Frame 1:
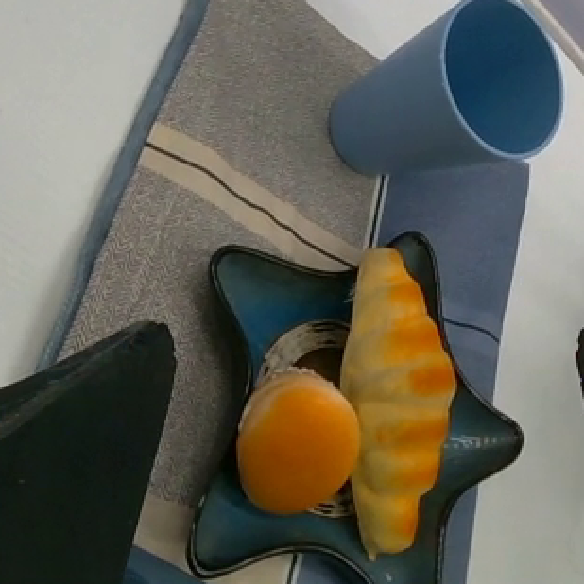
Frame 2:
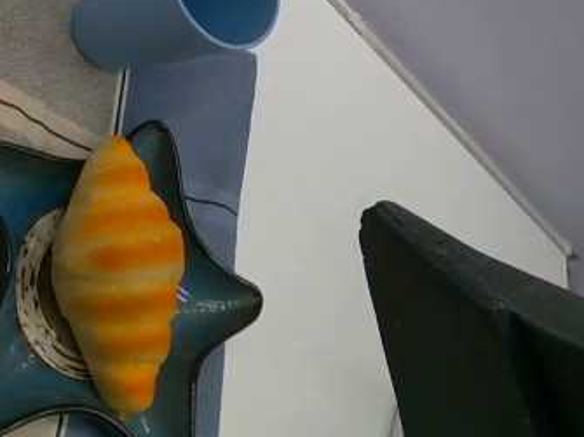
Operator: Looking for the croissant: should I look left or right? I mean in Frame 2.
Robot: Left
